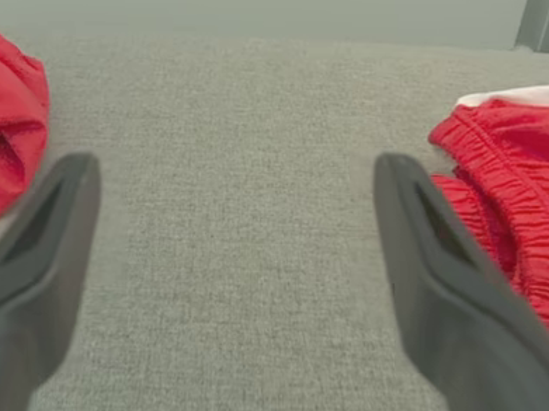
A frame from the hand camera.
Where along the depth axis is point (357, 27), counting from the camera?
roughly 81.8 cm
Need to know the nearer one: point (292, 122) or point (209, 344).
point (209, 344)
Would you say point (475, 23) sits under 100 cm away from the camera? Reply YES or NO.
YES
